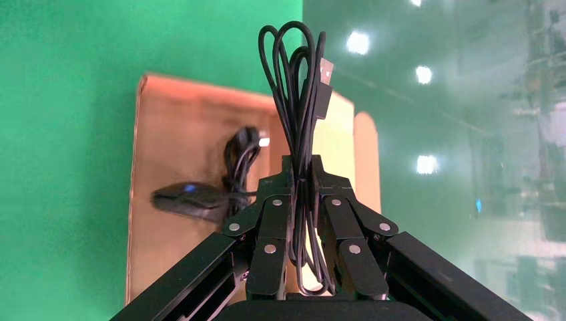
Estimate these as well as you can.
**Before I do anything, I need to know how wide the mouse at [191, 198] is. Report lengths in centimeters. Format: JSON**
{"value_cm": 3.8}

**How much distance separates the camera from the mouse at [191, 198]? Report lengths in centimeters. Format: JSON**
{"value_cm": 32.4}

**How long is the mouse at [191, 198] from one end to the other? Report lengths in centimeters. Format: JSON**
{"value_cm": 8.0}

